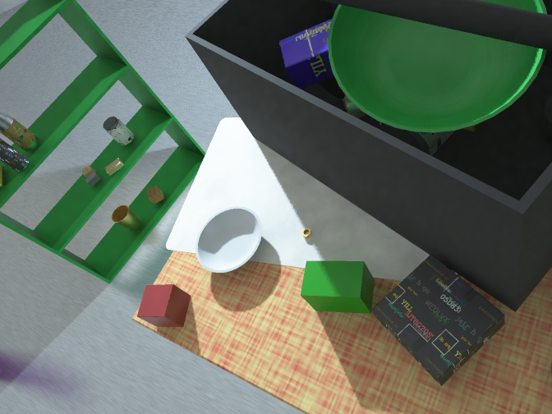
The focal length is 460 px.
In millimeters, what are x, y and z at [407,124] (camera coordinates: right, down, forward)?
(114, -71, 393)

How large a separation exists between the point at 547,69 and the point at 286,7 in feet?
0.990

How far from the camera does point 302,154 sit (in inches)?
19.82

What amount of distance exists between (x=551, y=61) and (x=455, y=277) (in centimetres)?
27.6

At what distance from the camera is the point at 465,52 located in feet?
1.371

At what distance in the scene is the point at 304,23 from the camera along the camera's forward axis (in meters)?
0.570

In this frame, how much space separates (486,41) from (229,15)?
0.265 metres

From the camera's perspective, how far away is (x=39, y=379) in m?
1.744

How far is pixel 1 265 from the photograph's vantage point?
2177mm

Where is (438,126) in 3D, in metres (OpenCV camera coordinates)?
(0.138, -0.069, 0.386)

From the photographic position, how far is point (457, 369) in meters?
0.375

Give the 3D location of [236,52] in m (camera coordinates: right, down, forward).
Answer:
(-0.044, -0.177, 0.531)

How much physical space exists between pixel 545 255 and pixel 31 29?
57.63 inches

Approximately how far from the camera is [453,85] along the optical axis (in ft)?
1.355

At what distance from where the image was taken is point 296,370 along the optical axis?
434 millimetres

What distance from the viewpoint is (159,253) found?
183.4cm
